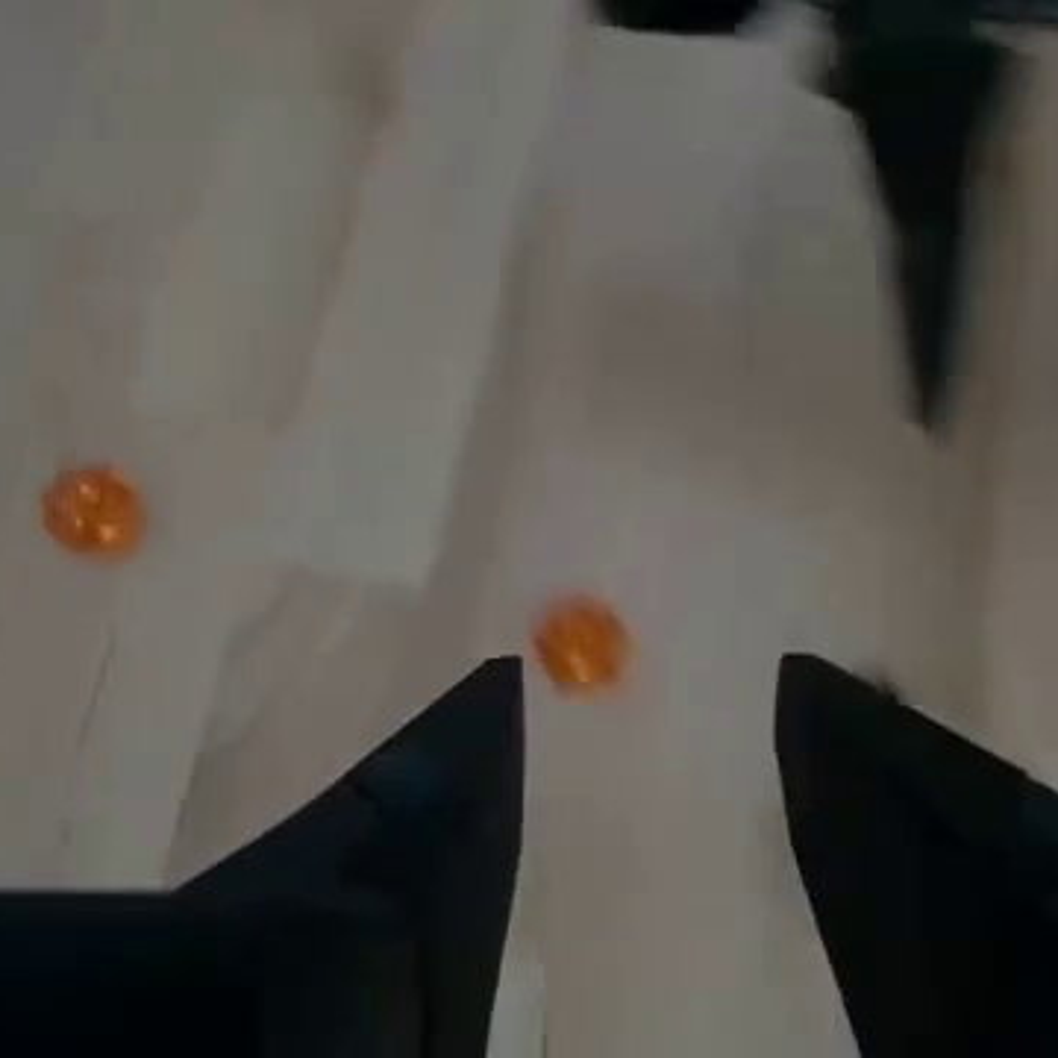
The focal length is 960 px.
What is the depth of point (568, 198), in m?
0.27
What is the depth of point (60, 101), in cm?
27.8
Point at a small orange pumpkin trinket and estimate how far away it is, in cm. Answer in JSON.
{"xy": [92, 501], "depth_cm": 24.8}
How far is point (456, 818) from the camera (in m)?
0.07
